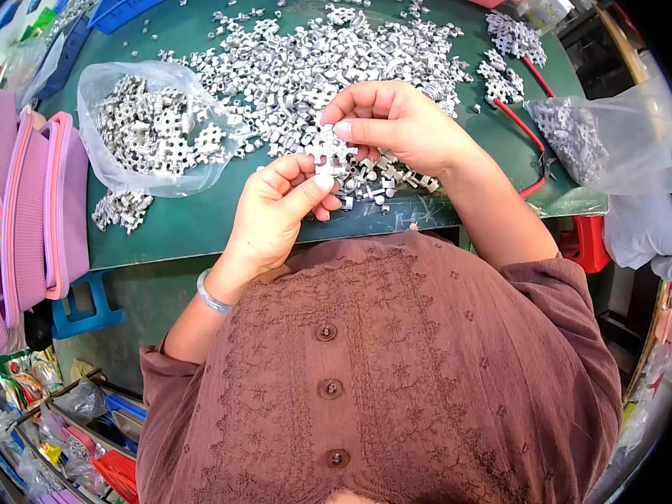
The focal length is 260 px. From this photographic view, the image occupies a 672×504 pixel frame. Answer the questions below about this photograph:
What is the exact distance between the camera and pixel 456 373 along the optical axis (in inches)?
5.13

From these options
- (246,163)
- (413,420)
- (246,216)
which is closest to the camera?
(413,420)

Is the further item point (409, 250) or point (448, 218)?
point (448, 218)

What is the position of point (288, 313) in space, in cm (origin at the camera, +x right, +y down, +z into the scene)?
(-3.1, 4.2, 16.9)

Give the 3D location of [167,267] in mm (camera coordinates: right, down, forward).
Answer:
(-750, 70, 976)

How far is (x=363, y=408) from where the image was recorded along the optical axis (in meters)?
0.128

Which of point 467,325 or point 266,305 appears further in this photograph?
point 266,305

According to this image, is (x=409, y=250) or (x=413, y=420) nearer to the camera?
(x=413, y=420)

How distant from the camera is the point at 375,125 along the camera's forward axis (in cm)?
17.4

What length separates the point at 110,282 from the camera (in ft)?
3.060

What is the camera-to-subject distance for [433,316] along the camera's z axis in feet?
0.507

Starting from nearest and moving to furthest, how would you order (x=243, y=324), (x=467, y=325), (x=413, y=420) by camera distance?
(x=413, y=420)
(x=467, y=325)
(x=243, y=324)

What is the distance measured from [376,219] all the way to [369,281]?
121 mm

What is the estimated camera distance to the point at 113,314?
3.124 feet

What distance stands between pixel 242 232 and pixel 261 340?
88 mm

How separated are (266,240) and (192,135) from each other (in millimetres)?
203

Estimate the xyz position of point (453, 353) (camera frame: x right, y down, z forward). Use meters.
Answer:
(0.073, 0.061, 0.139)

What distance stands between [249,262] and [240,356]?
0.079 metres

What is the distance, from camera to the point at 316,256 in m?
0.276

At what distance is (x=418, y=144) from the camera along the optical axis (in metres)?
0.168

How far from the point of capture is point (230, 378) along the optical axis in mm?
143

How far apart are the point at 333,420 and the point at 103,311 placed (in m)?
1.402

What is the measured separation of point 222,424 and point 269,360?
5.4 cm
